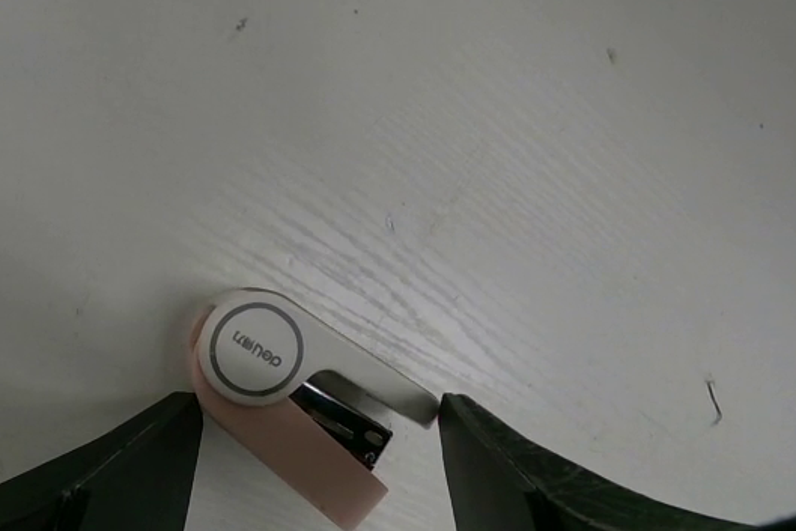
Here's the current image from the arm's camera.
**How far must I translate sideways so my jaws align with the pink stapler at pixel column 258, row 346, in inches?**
left: 0.6 in

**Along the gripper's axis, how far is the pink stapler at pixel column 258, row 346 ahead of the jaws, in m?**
0.007 m

